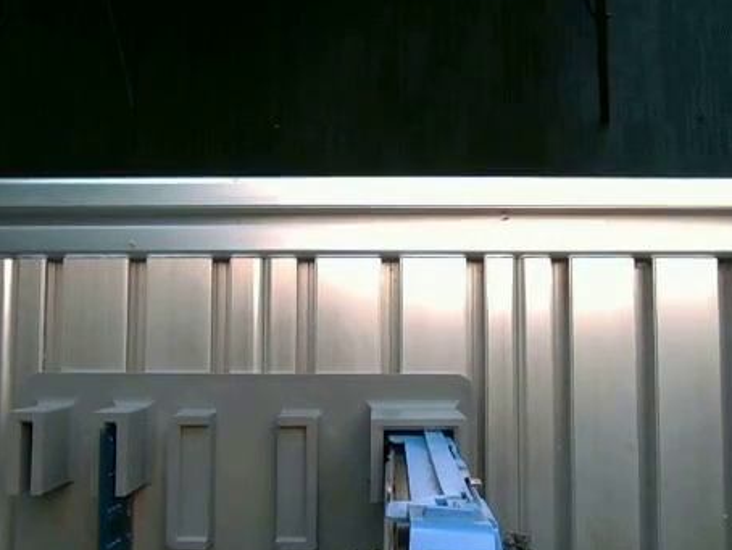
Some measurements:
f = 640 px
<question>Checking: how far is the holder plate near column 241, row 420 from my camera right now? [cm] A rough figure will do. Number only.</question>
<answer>28</answer>
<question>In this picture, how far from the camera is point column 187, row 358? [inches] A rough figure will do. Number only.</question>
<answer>12</answer>
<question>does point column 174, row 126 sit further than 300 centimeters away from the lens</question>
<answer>No</answer>
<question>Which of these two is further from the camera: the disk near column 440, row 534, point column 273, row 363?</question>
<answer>point column 273, row 363</answer>
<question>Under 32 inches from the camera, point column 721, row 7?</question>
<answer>No</answer>
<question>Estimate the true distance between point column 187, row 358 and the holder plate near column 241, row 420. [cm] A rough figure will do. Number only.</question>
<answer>4</answer>
